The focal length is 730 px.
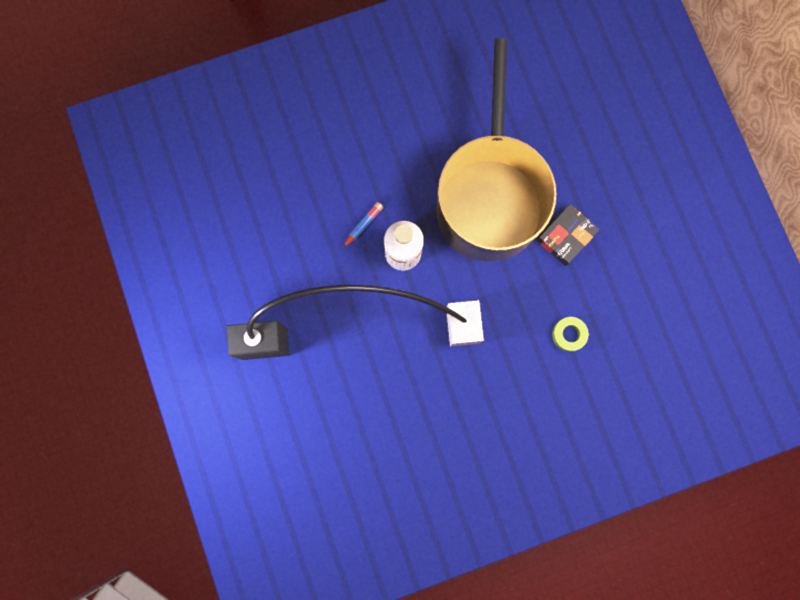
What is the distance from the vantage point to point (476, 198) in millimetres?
1358

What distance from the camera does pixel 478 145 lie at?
1.28 m

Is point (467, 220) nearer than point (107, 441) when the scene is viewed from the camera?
Yes

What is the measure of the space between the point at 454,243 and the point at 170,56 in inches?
54.59

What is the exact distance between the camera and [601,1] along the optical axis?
1421mm

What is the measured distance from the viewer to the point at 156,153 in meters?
1.37

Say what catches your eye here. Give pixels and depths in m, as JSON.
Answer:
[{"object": "pot", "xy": [495, 187], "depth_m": 1.361}, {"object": "bottle", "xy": [403, 245], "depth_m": 1.216}]

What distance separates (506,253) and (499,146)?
192 millimetres

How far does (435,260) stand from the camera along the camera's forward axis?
1.34 m

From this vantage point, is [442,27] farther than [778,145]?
Yes

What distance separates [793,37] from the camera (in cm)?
115.8

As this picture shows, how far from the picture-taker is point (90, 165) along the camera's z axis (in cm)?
136.7

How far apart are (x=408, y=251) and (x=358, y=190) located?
8.02 inches

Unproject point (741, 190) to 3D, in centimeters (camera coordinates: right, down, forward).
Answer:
(63.6, -20.4, 136.7)

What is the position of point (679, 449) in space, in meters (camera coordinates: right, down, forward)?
(0.494, 0.264, 1.297)

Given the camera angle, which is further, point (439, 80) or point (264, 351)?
point (439, 80)

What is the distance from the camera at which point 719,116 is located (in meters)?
1.39

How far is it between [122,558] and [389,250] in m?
1.35
